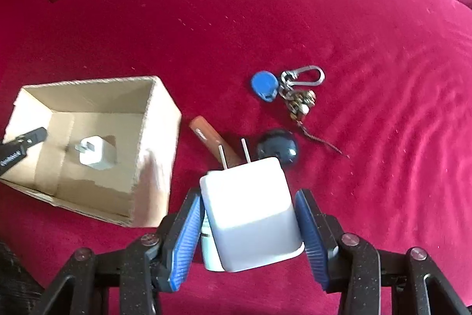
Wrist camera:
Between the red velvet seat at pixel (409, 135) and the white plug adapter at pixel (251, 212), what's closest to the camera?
the white plug adapter

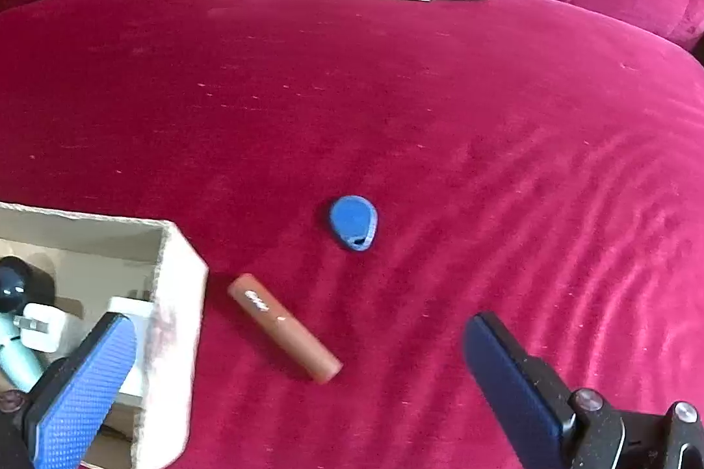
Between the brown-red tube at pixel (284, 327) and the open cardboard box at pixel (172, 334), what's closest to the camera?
the open cardboard box

